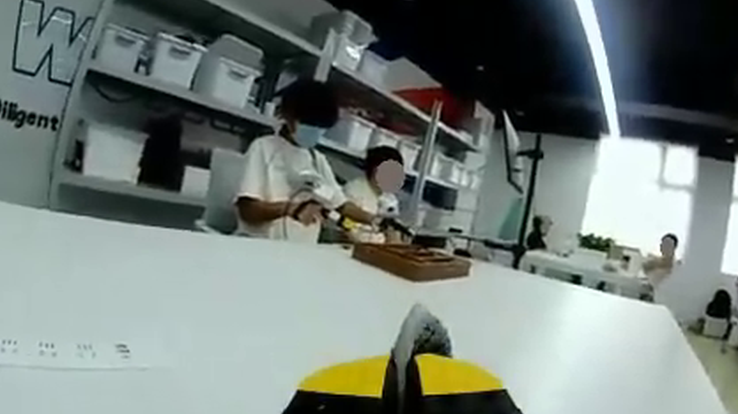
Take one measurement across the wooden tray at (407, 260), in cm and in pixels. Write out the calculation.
Real span: about 37.7 cm
Opposite edges: (354, 259), (469, 267)
Apparent span = sqrt((469 - 354)^2 + (267 - 259)^2) = 115 px
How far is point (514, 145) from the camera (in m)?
1.908
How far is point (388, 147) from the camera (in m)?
2.291
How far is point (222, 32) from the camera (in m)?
2.222
